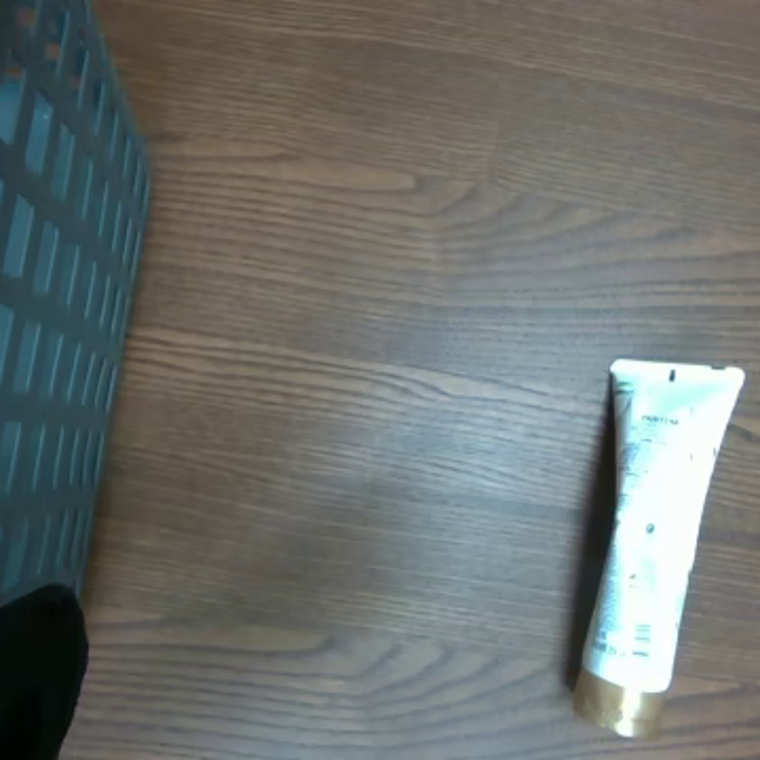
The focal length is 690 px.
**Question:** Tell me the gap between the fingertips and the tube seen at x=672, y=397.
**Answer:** 336 mm away.

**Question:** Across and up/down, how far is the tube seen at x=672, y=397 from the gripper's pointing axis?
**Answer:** Go 139 mm to the right and 112 mm down.

